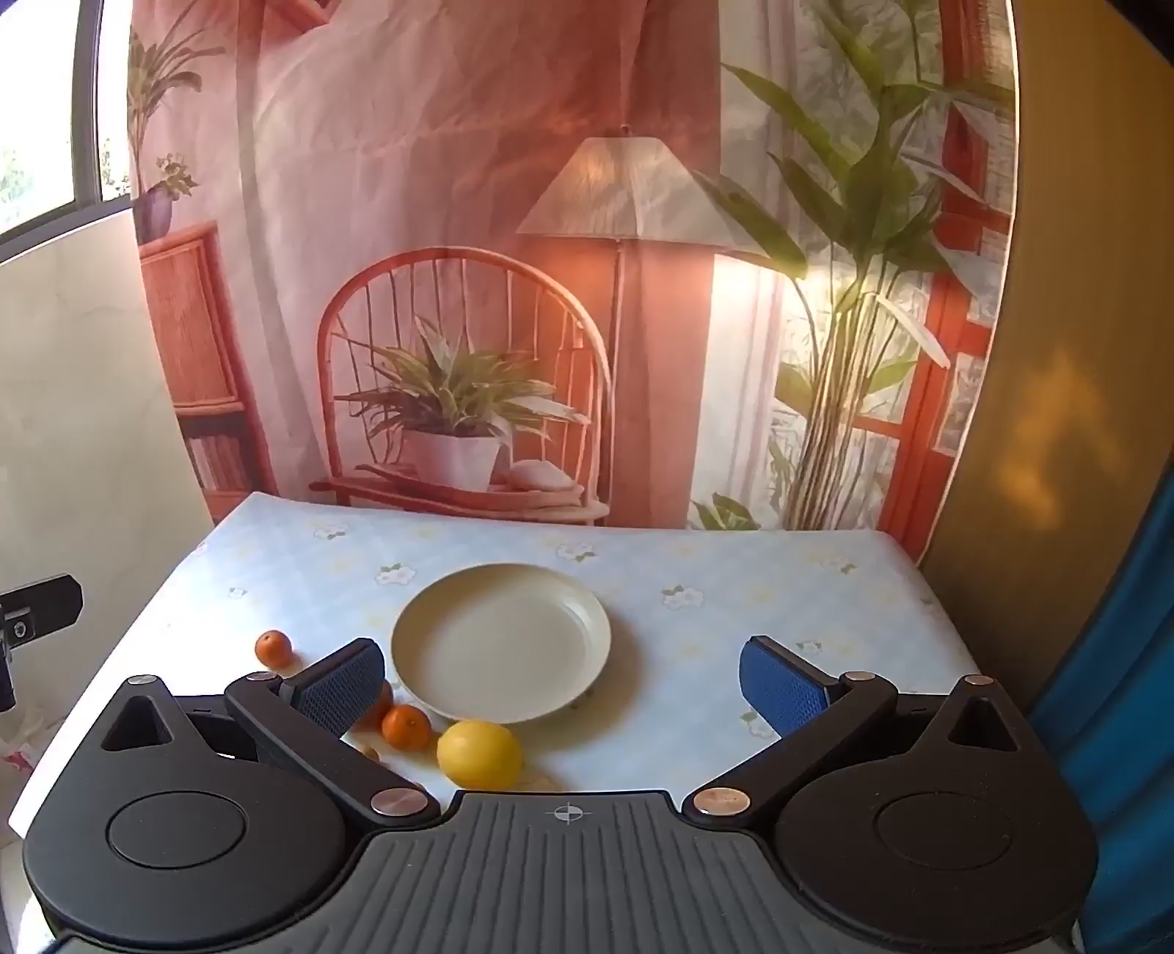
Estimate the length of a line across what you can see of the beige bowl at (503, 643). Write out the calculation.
Actual span ≈ 19.4 cm
Edges: (391, 643), (610, 643)
Apparent span = 610 − 391 = 219 px
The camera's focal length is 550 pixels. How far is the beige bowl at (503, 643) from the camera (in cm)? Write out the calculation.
Distance = focal length × actual span / apparent span = 550 × 19.4 / 219 = 48.7 cm
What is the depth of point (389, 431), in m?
0.74
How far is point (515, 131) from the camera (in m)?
0.49
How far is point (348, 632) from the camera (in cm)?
50.9
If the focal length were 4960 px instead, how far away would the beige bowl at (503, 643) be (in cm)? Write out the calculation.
Distance = focal length × actual span / apparent span = 4960 × 19.4 / 219 = 439.4 cm
